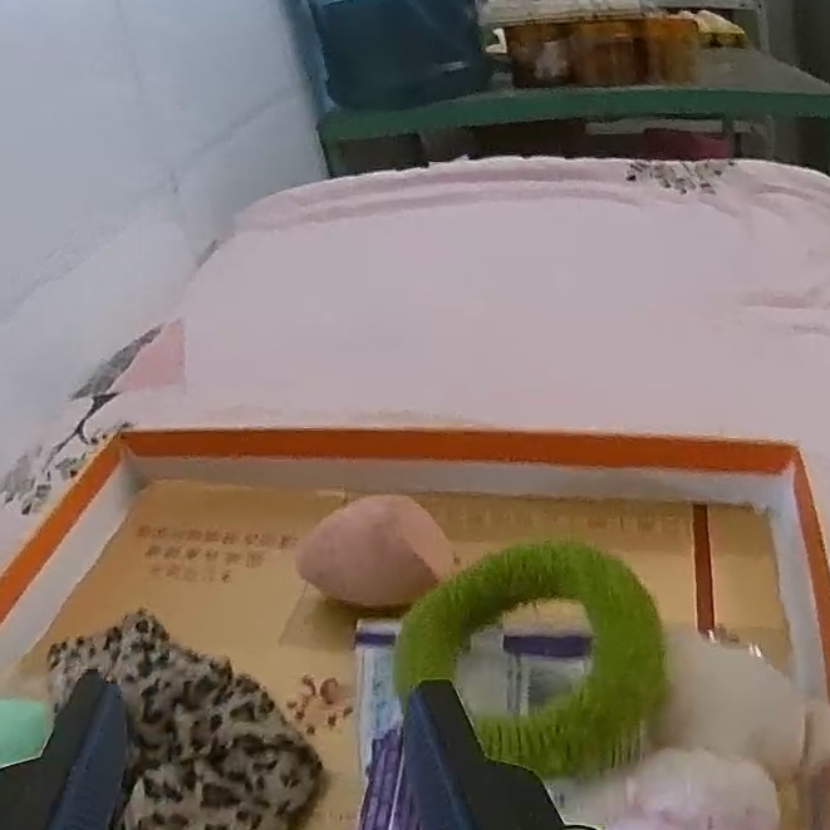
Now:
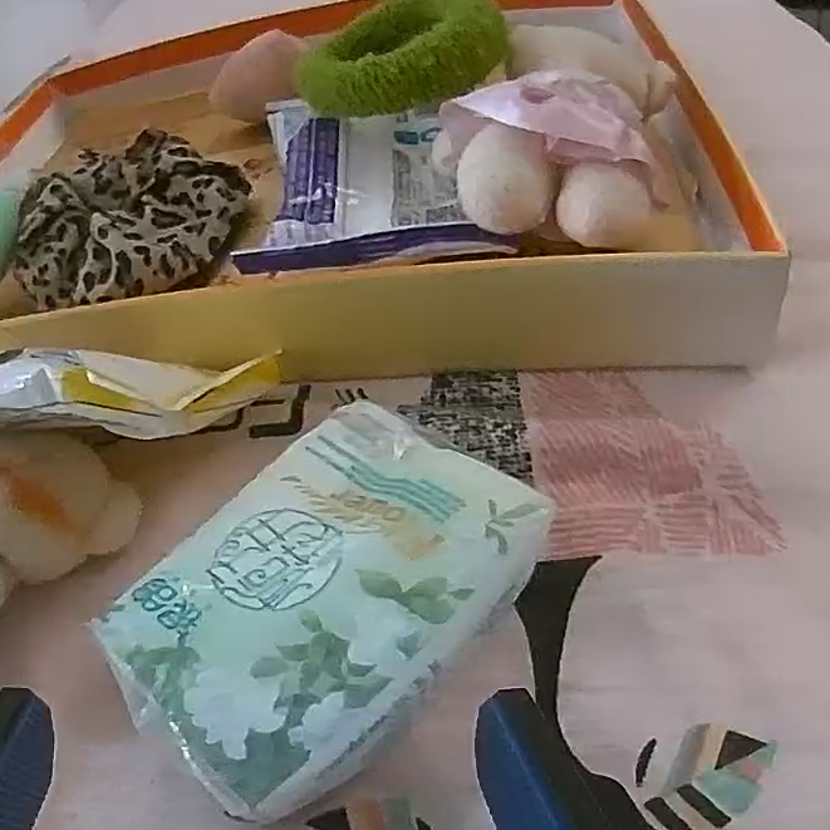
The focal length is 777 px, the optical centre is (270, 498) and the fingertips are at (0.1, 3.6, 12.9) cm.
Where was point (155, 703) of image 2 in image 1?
out of view
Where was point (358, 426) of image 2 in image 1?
out of view
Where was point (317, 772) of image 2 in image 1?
out of view
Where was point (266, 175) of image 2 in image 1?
[343, 724]
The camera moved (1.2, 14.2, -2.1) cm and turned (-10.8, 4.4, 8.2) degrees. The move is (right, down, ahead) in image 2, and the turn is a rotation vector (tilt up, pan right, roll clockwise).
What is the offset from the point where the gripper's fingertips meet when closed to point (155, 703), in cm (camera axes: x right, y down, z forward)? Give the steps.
Match in image 1: out of view, so can't triangulate
Depth by eye ≈ 12.9 cm
Right of the camera = (x − centre x) × depth ÷ focal length = (155 − 270) × 12.9 ÷ 777 = -1.9 cm
Down from the camera = (y − centre y) × depth ÷ focal length = (703 − 498) × 12.9 ÷ 777 = 3.4 cm
From the fingertips = (right, down, depth) − fingertips = (-1.9, 3.4, 12.9) − (0.1, 3.6, 12.9) = (-2.0, -0.2, 0.0) cm
Would closing now pinch that exact spot? maybe
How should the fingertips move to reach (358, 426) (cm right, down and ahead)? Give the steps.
Match in image 1: out of view, so can't triangulate
Depth by eye ≈ 16.0 cm
Right of the camera = (x − centre x) × depth ÷ focal length = (358 − 270) × 16.0 ÷ 777 = 1.8 cm
Down from the camera = (y − centre y) × depth ÷ focal length = (426 − 498) × 16.0 ÷ 777 = -1.5 cm
From the fingertips = (right, down, depth) − fingertips = (1.8, -1.5, 16.0) − (0.1, 3.6, 12.9) = (1.7, -5.1, 3.1) cm
Would closing now pinch that exact spot? no
